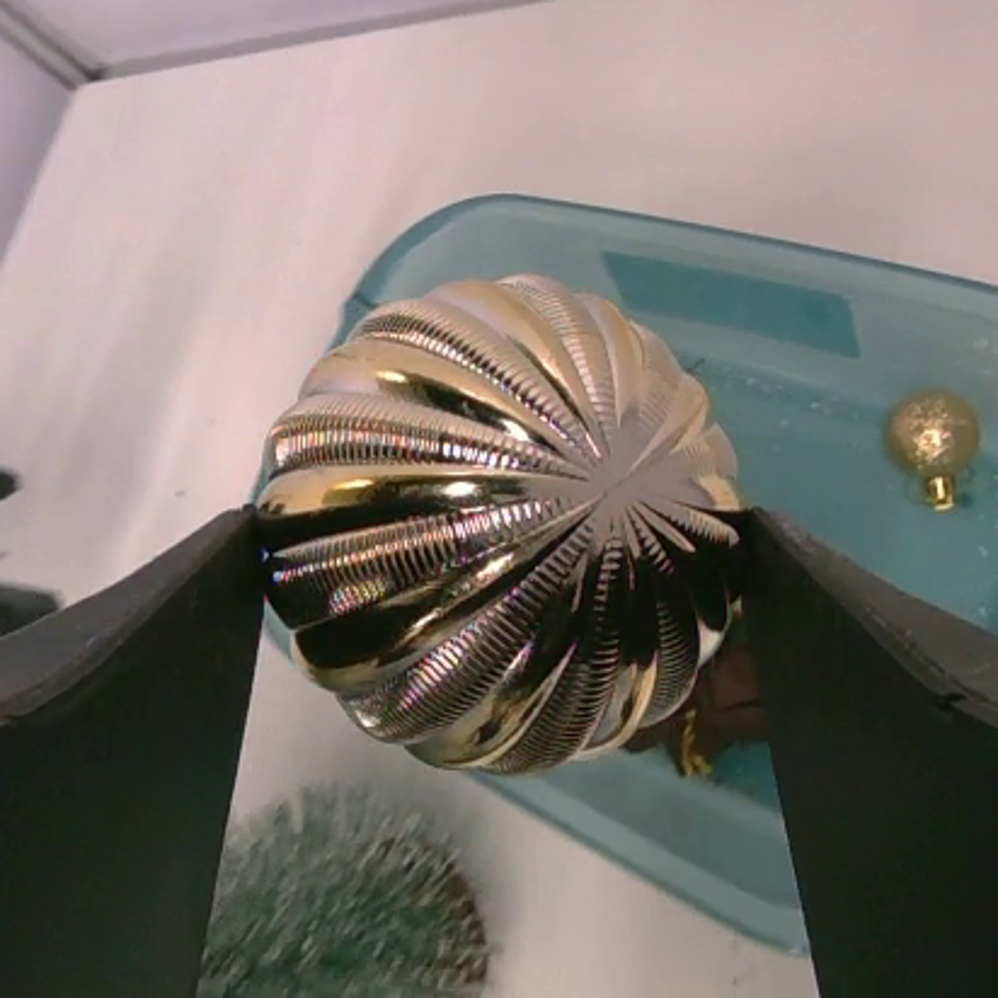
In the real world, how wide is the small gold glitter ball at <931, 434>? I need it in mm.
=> around 35 millimetres
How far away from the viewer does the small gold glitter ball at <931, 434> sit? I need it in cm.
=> around 39.3 centimetres
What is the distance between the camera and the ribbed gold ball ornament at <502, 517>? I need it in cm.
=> around 12.4 centimetres
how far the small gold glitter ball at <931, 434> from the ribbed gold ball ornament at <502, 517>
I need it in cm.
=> around 32.2 centimetres
